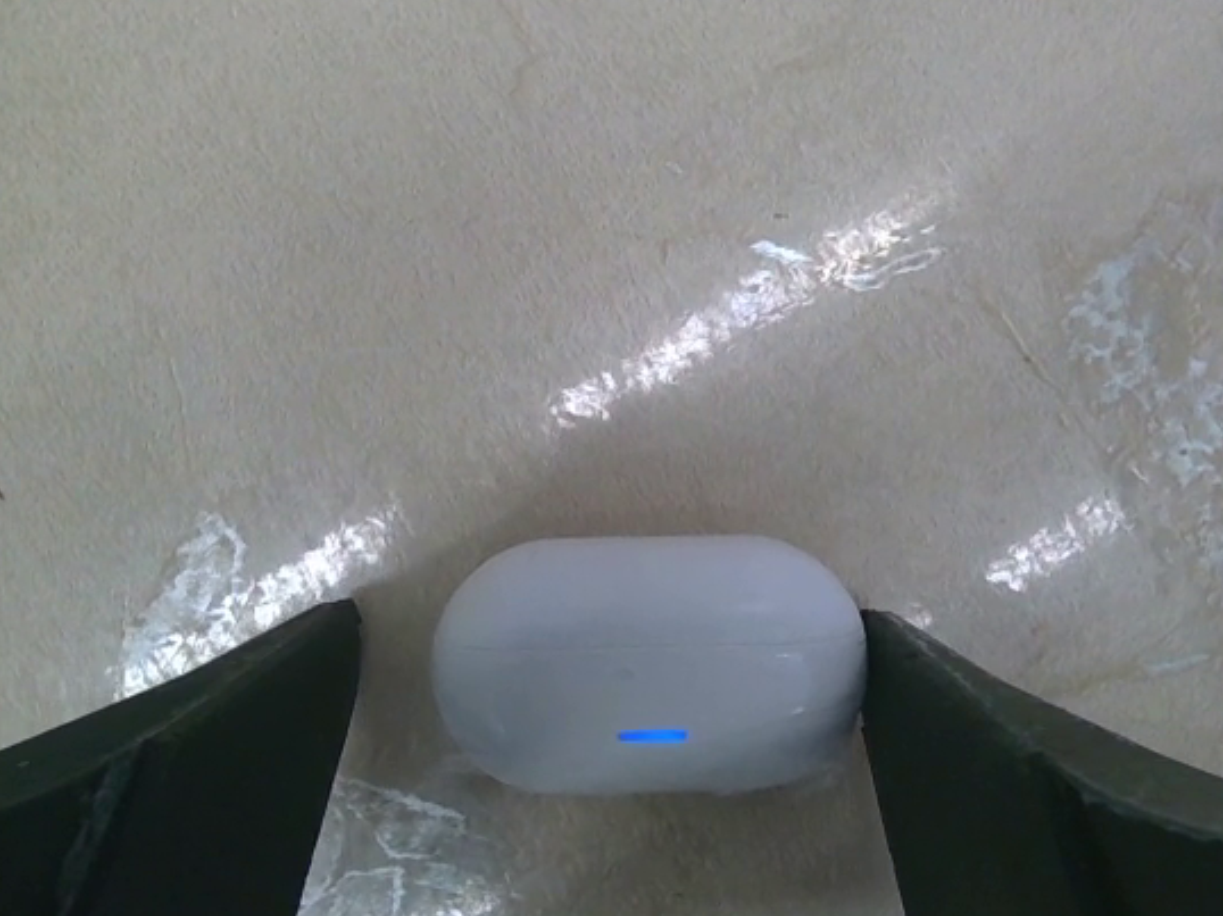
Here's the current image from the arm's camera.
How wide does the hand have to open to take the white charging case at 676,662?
about 3.7 cm
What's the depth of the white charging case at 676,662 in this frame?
about 12.5 cm
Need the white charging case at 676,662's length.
about 6.3 cm
